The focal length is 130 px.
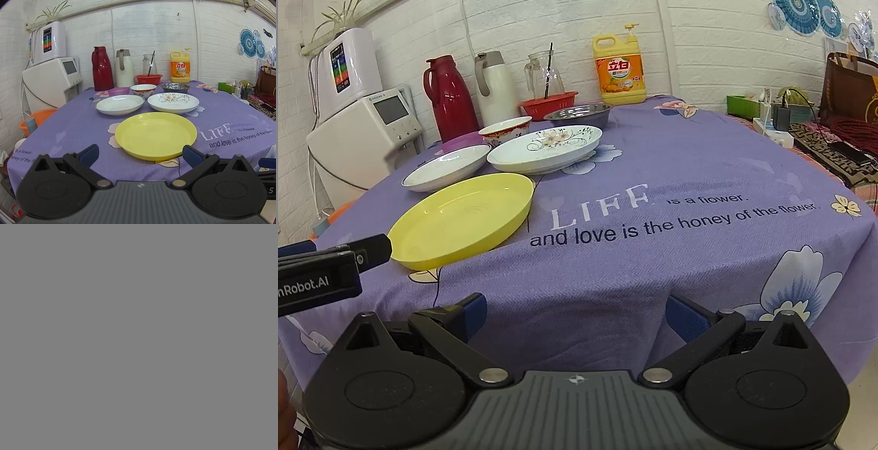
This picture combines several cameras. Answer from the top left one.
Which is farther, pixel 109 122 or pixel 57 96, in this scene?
pixel 57 96

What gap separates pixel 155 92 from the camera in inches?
25.11

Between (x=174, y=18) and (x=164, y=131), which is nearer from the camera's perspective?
(x=164, y=131)

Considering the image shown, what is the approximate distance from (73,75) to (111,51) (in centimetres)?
33.4

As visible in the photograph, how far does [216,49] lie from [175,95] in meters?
0.794

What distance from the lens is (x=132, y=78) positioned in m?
0.828

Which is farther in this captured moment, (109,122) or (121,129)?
(109,122)

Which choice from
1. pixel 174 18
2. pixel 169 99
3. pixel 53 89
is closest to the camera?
pixel 169 99

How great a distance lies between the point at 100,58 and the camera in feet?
2.443

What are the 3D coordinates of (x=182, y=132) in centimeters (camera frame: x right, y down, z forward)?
(9.5, 4.1, 29.2)

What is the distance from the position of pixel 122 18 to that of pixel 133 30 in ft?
0.453

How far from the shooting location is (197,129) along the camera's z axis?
0.995ft

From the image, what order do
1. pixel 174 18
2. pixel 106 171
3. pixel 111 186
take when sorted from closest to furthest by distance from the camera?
pixel 111 186 < pixel 106 171 < pixel 174 18

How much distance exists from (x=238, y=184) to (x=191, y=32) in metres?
1.101

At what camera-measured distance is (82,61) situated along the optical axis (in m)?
0.870

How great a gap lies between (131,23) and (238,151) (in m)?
0.995

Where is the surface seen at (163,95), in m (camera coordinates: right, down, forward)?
(0.082, -0.078, 0.507)

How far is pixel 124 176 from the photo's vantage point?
0.186 meters

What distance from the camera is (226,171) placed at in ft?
0.203

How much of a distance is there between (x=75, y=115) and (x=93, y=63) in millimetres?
431

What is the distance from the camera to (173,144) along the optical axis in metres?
0.258

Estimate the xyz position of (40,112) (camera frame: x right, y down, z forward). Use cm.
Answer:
(-73.0, -1.9, 71.3)

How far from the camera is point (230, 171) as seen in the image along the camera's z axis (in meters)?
0.061
